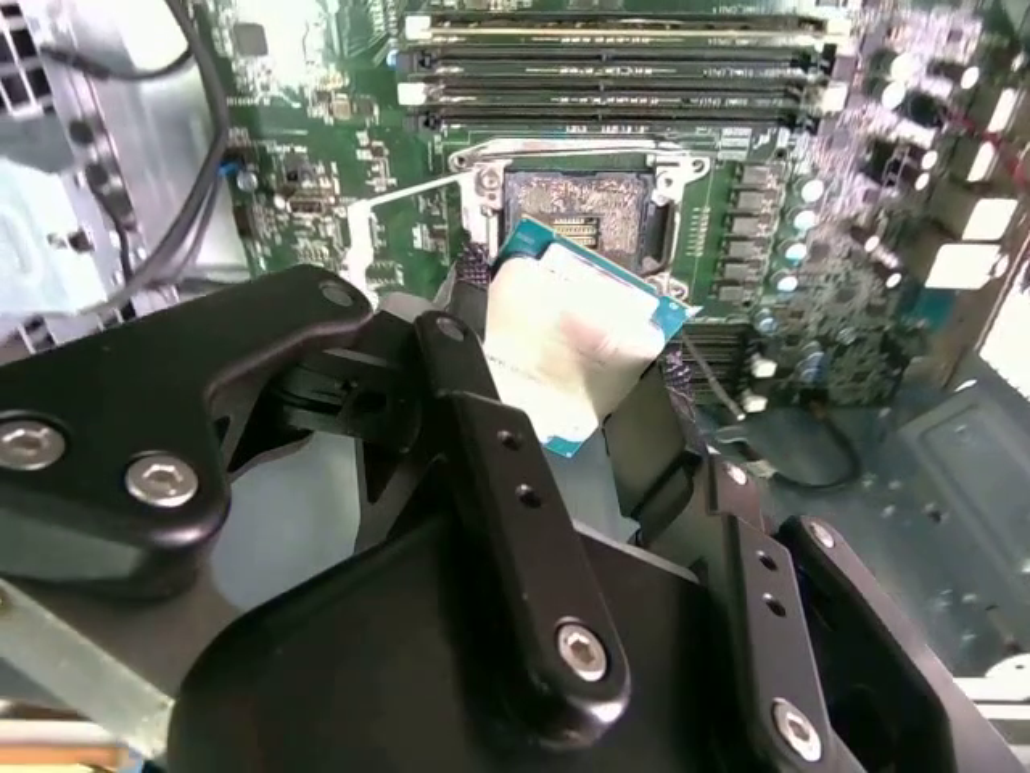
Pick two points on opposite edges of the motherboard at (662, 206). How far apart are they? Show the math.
Physical span ~ 30.3 cm
Edge pixels: (234, 206), (1019, 206)
Apparent span = 1019 - 234 = 785 px
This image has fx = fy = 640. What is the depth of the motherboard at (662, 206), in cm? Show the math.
Depth = focal length * physical span / apparent span = 640 * 30.3 / 785 = 24.7 cm
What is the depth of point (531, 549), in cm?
6.9
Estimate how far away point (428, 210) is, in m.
0.27
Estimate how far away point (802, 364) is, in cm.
30.1
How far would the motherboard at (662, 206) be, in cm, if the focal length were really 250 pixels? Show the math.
Depth = focal length * physical span / apparent span = 250 * 30.3 / 785 = 9.6 cm
